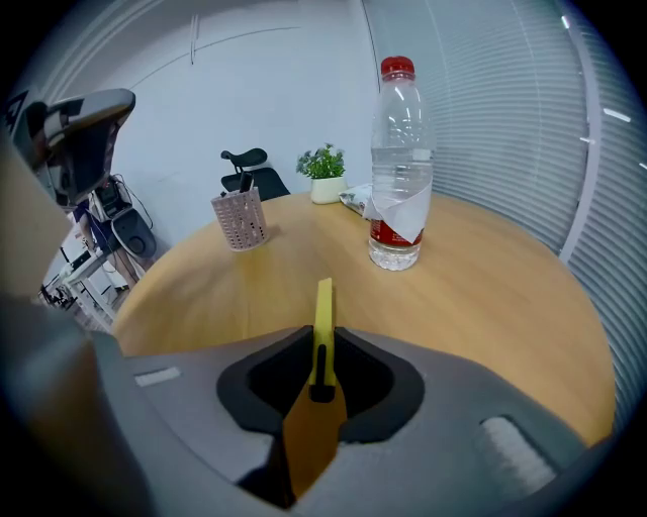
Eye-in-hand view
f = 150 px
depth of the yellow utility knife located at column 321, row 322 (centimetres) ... 11
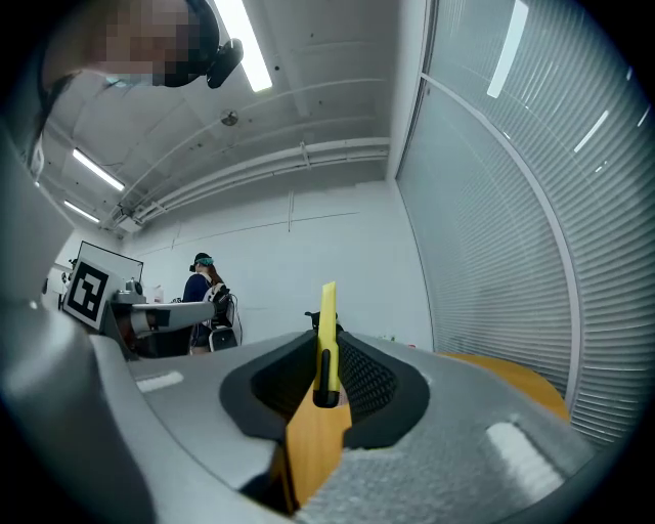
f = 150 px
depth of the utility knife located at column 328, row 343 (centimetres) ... 10
